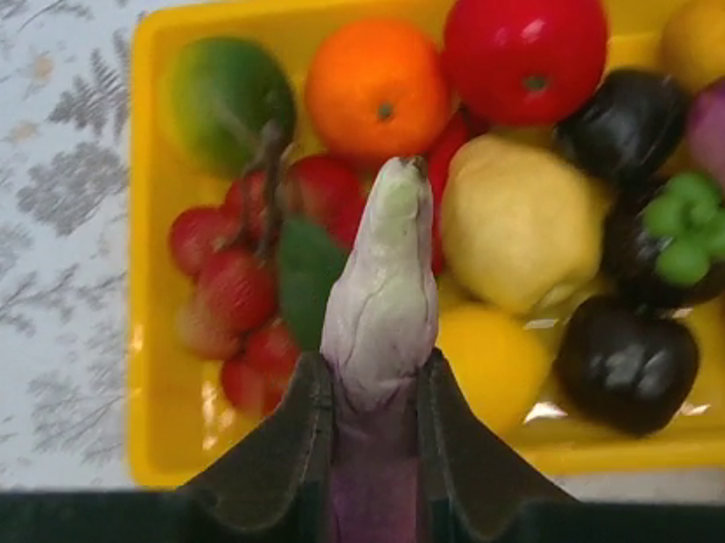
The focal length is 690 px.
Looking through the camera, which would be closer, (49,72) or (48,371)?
(48,371)

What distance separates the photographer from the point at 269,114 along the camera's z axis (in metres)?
0.353

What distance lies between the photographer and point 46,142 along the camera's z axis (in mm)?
430

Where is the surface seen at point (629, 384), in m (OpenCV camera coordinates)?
(0.117, 0.050, 0.296)

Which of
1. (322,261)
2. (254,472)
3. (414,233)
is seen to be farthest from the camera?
(322,261)

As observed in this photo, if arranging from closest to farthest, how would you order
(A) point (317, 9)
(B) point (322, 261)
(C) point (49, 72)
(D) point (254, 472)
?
(D) point (254, 472) → (B) point (322, 261) → (A) point (317, 9) → (C) point (49, 72)

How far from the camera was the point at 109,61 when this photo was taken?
435 mm

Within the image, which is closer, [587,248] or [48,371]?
[587,248]

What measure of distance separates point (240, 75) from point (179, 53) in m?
0.038

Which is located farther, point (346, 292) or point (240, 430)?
point (240, 430)

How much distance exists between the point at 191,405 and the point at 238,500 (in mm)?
292

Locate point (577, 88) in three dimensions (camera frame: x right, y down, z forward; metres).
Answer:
(0.097, -0.083, 0.307)

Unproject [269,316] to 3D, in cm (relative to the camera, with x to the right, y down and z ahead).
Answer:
(-4.2, 2.1, 31.2)

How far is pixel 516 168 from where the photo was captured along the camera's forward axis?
1.020 ft

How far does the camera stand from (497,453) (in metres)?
0.091

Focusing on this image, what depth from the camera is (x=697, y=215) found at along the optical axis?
295 mm

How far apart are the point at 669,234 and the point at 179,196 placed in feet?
0.792

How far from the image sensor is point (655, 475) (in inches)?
13.31

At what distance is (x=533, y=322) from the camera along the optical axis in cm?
33.6

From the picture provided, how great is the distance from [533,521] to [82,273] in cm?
40.9

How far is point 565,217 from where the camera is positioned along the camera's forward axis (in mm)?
301

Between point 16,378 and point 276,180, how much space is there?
23.3cm

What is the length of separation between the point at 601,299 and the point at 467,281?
2.54 inches
